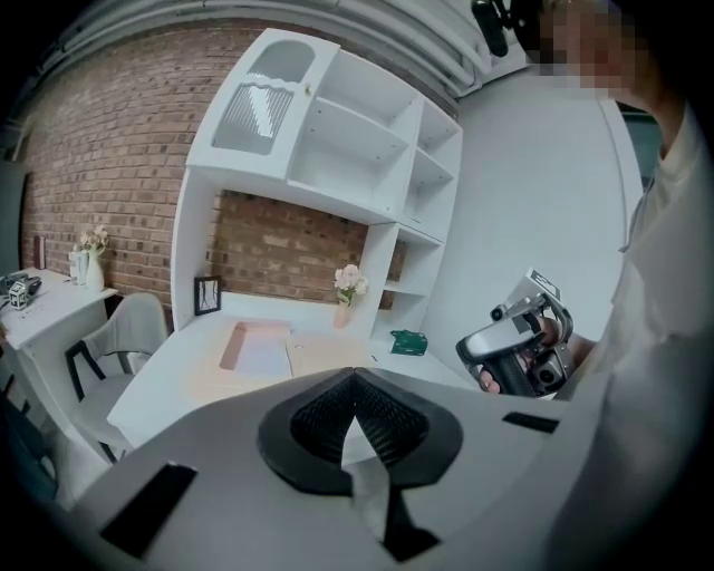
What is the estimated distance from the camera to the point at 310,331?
68.4 cm

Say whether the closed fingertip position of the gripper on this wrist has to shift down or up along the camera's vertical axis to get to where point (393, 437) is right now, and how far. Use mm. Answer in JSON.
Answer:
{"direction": "down", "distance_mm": 24}

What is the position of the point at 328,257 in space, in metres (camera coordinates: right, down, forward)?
(-0.137, -0.159, 0.851)

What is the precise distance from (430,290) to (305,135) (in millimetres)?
908

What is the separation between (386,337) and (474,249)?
710 mm

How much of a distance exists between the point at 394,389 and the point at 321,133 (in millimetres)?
862

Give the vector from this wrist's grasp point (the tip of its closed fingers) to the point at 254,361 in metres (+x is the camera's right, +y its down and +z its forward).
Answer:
(-0.294, 0.159, 0.309)

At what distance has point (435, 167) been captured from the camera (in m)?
0.63

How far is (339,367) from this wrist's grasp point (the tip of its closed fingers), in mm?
447

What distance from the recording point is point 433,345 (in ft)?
3.32

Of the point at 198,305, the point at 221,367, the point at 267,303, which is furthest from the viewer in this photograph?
the point at 267,303

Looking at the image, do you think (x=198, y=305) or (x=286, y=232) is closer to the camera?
(x=198, y=305)

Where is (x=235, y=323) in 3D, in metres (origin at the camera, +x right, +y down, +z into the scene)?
(-0.379, 0.115, 0.466)

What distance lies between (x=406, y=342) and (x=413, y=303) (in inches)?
9.91

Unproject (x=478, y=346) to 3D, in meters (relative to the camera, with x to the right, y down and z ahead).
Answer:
(0.111, 0.053, 0.129)

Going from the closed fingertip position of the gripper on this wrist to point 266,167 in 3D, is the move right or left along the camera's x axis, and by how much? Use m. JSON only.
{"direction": "left", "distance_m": 0.252}

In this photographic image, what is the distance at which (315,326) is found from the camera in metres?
0.74

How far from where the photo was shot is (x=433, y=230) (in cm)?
77.3

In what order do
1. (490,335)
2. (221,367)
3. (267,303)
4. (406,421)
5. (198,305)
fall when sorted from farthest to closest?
(267,303)
(198,305)
(221,367)
(490,335)
(406,421)

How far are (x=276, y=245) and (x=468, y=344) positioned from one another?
0.80 meters

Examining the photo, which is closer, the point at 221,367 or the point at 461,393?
the point at 461,393

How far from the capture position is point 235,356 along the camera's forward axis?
0.40 metres

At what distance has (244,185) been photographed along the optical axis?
0.47 metres

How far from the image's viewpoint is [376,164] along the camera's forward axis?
72.4 cm

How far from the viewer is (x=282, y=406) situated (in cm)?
6.0

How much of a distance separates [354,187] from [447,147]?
57.8 centimetres

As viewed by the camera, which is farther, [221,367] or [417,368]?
[417,368]
